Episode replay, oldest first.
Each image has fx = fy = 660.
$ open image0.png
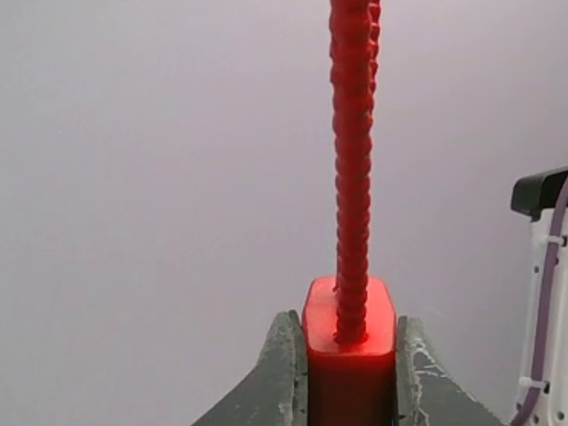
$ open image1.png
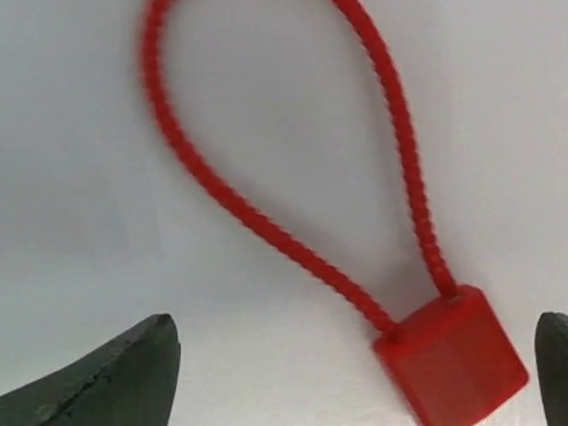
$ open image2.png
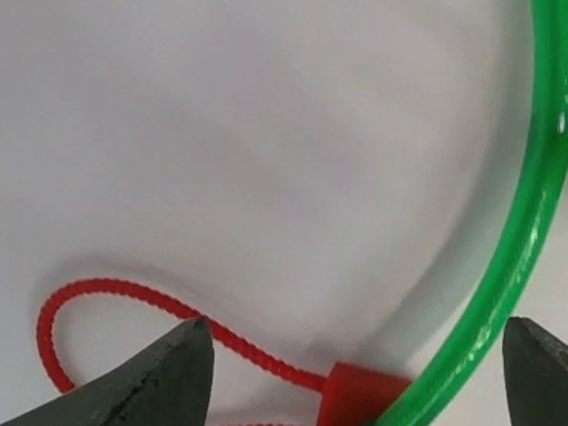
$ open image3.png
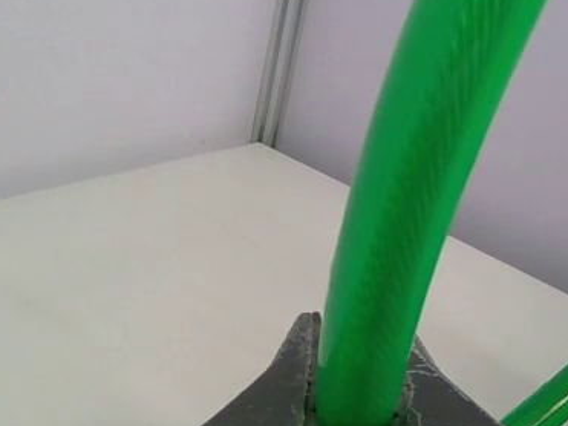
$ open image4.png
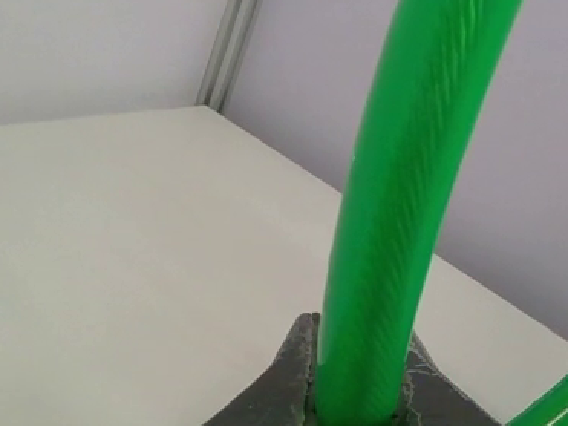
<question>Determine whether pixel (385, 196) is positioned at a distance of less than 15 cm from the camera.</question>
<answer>Yes</answer>
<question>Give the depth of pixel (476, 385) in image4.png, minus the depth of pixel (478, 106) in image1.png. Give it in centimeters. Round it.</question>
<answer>36 cm</answer>
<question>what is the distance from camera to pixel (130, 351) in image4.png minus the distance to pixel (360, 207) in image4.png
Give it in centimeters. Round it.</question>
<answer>38 cm</answer>
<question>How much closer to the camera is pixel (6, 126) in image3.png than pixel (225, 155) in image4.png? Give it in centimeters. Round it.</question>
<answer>12 cm</answer>
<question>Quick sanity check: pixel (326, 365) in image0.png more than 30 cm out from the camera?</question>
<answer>No</answer>
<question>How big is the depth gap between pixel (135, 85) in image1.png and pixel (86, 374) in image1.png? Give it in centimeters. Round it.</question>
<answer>6 cm</answer>
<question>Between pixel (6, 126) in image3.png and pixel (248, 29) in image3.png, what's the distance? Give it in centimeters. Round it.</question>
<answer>33 cm</answer>
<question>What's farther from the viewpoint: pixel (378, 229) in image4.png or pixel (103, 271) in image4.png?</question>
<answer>Pixel (103, 271) in image4.png</answer>
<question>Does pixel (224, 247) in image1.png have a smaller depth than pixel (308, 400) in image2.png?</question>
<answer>Yes</answer>
